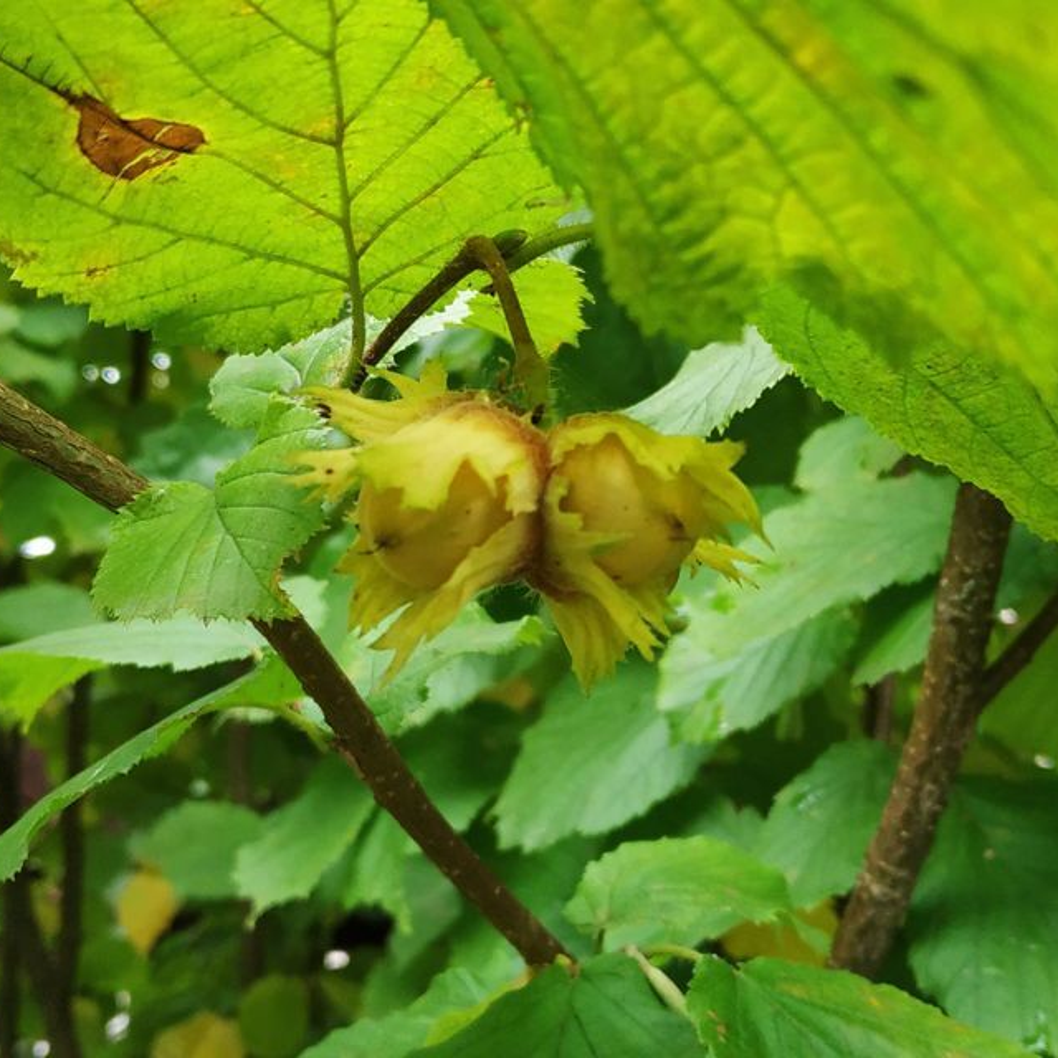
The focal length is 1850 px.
From the lens, the large green leaf at (65,795) is about 21.7 centimetres away.
From the viewpoint of this photo, the thick branch at (931,733) is 28.7 centimetres away.
Comparing how far the pair of nuts at (524,514) and the spot at pixel (252,280) are from the camera, the nearer is the pair of nuts at (524,514).
The range from the camera to the spot at pixel (275,511) is 19.2 centimetres.
The camera is separated from the spot at pixel (448,73) by 19.0 centimetres.
The spot at pixel (638,60) is at a depth of 14.7 centimetres.
